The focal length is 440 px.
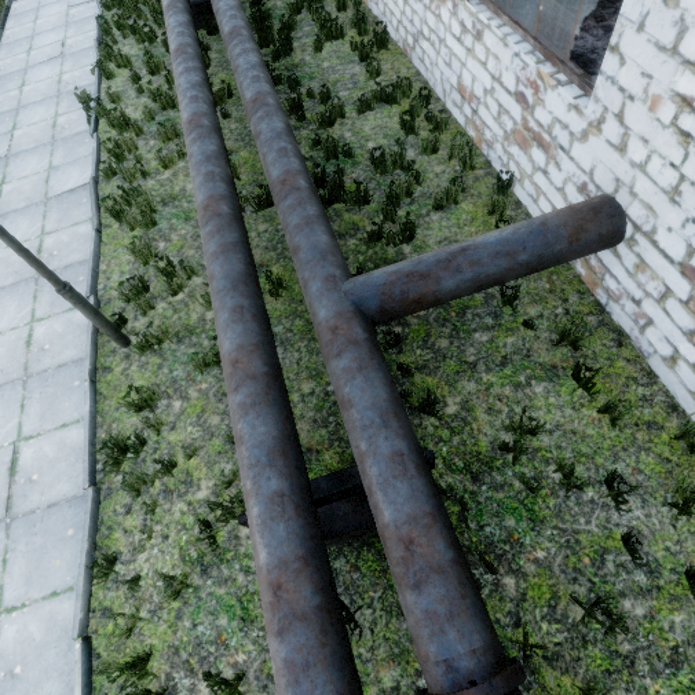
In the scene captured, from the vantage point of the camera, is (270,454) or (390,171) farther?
(390,171)

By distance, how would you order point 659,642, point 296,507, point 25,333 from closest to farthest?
point 296,507, point 659,642, point 25,333

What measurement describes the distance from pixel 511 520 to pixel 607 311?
283 centimetres

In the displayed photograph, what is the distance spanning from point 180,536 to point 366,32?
10305 mm

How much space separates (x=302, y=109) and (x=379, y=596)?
8.26 m

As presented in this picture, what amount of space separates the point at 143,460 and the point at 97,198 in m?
5.29

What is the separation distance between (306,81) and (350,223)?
14.0ft

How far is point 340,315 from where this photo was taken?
438 centimetres

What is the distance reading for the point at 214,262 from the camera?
16.5ft

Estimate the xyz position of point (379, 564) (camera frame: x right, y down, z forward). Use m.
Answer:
(0.31, 2.16, 4.40)

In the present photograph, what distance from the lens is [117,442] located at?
204 inches

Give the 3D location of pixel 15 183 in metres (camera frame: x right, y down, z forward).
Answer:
(-6.68, -3.30, 8.68)

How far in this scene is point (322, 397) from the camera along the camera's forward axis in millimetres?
5400

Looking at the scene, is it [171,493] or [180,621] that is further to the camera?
[171,493]

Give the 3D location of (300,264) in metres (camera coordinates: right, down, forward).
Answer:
(-0.53, -0.93, 4.92)

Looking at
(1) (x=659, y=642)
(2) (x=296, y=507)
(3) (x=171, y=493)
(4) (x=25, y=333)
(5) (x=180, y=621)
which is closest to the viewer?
(2) (x=296, y=507)

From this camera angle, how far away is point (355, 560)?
445 cm

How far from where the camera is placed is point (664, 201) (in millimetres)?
4095

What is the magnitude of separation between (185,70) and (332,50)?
12.1 feet

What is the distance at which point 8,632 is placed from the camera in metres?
4.56

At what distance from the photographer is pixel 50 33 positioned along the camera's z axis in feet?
40.0

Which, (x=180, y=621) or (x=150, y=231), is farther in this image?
(x=150, y=231)

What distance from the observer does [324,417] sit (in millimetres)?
5263
